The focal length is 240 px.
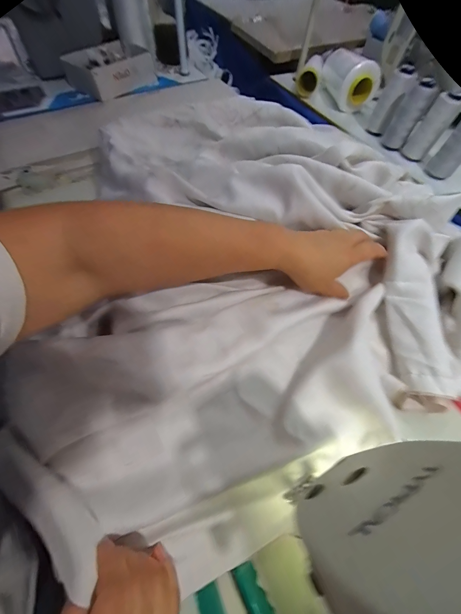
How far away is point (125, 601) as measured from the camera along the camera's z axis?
15.4 centimetres

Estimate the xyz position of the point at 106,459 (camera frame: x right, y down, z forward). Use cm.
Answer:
(-12.1, 14.9, 23.4)

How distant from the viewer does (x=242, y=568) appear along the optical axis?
0.20 meters

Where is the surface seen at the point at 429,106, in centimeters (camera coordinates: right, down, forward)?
(38.1, -38.5, 46.0)

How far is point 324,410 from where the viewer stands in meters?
0.25

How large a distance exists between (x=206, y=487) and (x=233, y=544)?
1.99 inches

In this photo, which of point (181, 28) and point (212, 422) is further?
point (181, 28)

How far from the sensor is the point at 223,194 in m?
0.34

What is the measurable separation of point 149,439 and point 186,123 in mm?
542

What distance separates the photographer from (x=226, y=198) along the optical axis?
33.4 cm

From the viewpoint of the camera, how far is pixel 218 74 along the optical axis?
80.8 cm

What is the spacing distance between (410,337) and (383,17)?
1.07 metres

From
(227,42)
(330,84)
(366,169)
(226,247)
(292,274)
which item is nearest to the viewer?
(226,247)

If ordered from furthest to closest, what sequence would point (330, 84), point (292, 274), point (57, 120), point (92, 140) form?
point (330, 84) > point (92, 140) > point (57, 120) > point (292, 274)

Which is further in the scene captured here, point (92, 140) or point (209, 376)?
point (92, 140)

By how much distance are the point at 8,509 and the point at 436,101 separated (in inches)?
36.65

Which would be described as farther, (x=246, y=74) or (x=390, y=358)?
(x=246, y=74)

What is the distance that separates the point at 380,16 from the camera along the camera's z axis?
735 mm

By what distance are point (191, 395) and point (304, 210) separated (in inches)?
10.74

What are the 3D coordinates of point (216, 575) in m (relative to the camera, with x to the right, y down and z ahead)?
(-0.011, 0.222, 0.198)

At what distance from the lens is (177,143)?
0.47 m

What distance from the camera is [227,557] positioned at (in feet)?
0.67

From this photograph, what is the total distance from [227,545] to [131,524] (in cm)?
8.4
